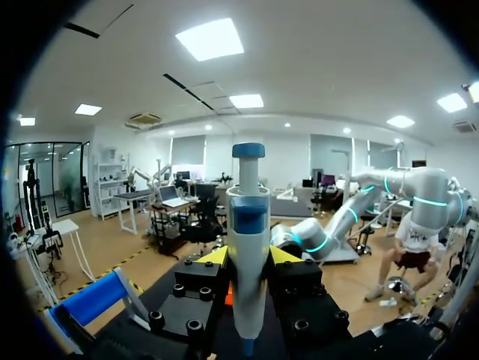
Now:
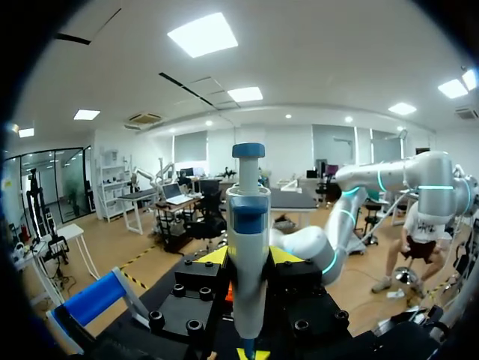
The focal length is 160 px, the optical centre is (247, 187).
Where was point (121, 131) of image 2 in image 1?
[121, 129]
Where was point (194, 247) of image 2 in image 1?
[188, 251]
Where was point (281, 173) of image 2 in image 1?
[277, 181]
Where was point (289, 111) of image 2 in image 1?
[288, 120]
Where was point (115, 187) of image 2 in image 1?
[111, 186]
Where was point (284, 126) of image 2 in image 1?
[282, 134]
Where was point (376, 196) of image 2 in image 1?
[371, 207]
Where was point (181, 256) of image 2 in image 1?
[175, 258]
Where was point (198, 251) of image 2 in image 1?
[192, 255]
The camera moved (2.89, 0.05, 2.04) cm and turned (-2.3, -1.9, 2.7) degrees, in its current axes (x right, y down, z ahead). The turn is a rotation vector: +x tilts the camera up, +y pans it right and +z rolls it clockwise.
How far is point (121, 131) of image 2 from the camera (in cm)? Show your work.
In image 1: (121, 129)
Lens distortion: too large to triangulate
Estimated depth ≈ 361.1 cm
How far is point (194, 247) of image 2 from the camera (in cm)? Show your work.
In image 1: (188, 251)
Lens distortion: too large to triangulate
Estimated depth ≈ 224.6 cm
